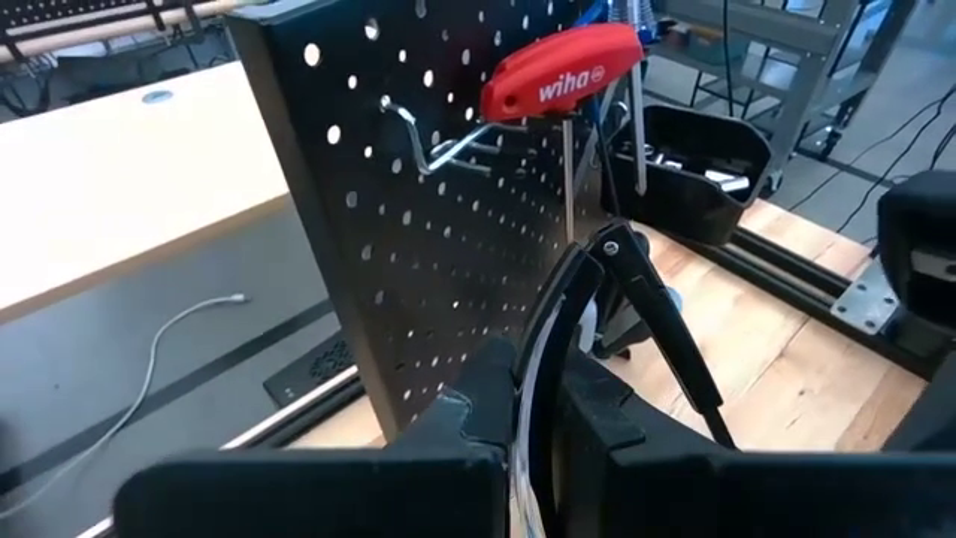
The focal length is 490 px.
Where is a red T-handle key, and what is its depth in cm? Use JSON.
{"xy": [560, 75], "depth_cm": 20.3}
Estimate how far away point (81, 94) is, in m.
2.158
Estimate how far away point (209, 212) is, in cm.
78.8
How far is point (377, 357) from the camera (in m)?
0.225
